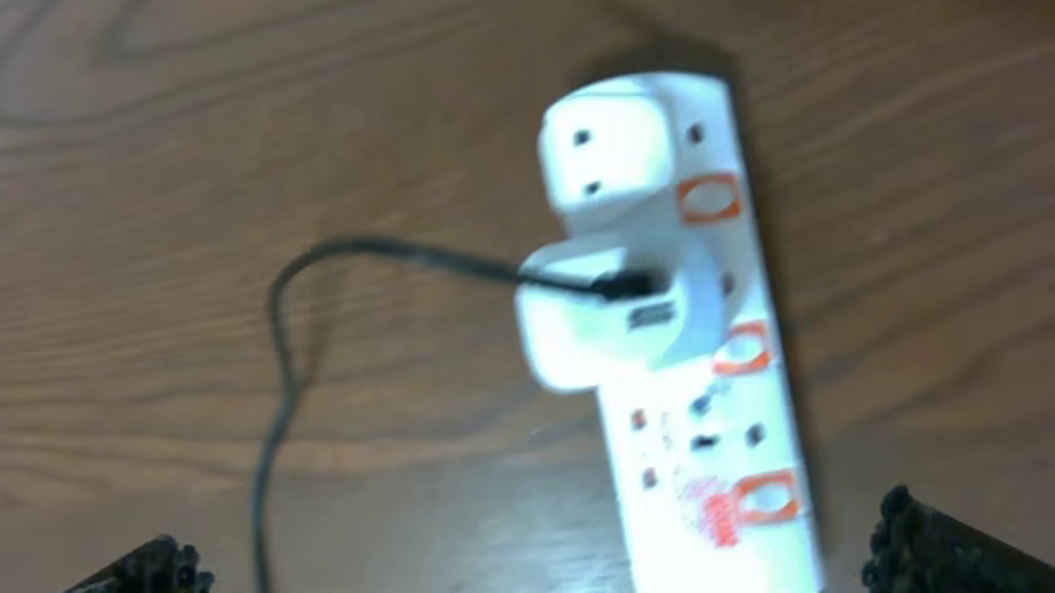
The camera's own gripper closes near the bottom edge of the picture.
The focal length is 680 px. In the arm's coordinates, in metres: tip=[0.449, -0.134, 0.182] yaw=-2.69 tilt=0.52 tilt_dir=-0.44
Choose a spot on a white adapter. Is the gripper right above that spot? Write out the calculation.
White adapter: pixel (672, 350)
Spot straight below the gripper: (661, 408)
Offset right in the picture ≈ 0.007 m
Offset up in the picture ≈ 0.023 m
Picture right, in the arm's axes = (cos(yaw), sin(yaw)) = (cos(-2.69), sin(-2.69)) = (-0.900, -0.436)
Picture up, in the arm's axes = (-sin(yaw), cos(yaw)) = (0.436, -0.900)
Move = offset right · picture right + offset up · picture up = 0.007 · (-0.900, -0.436) + 0.023 · (0.436, -0.900) = (0.004, -0.024) m
Goal = tip + move = (0.449, -0.134) + (0.004, -0.024) = (0.453, -0.158) m
Distance to move = √(0.004² + (-0.024)²) = 0.024 m
Lined up (within 0.02 m)? 0.024 ≥ 0.02, so no
